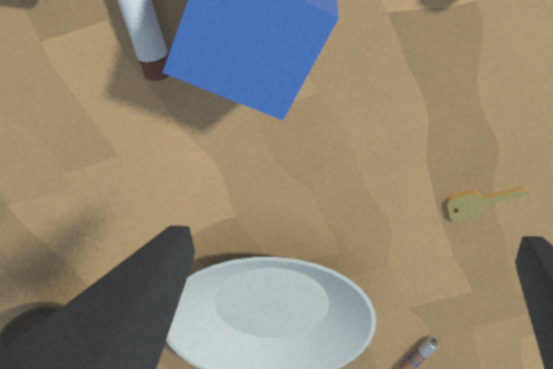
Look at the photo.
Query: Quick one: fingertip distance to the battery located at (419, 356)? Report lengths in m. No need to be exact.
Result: 0.34 m
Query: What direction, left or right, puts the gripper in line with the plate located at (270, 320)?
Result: left
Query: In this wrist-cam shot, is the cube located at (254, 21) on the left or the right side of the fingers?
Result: left
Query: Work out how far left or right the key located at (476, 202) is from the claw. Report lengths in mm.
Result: right 71 mm
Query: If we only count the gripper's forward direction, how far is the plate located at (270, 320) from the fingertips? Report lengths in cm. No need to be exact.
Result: 16 cm
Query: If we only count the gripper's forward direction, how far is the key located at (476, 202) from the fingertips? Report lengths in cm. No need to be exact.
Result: 17 cm
